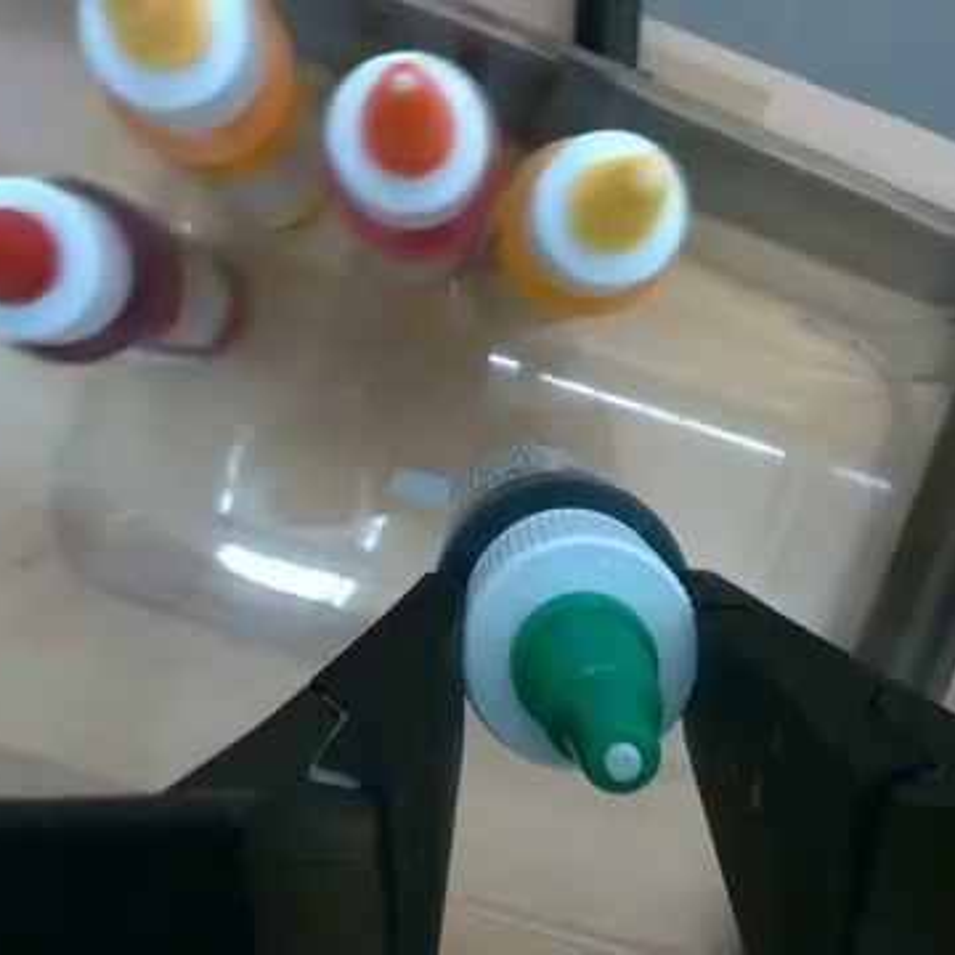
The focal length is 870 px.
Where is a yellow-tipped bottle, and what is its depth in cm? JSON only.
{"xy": [595, 216], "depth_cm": 14.3}
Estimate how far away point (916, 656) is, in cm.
25.1
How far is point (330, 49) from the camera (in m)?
0.225
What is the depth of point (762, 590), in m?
0.263
